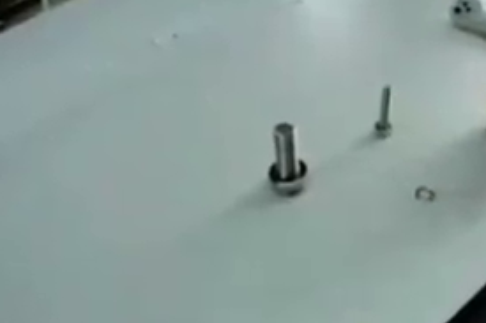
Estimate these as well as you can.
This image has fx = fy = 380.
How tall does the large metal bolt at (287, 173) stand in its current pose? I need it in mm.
approximately 67 mm
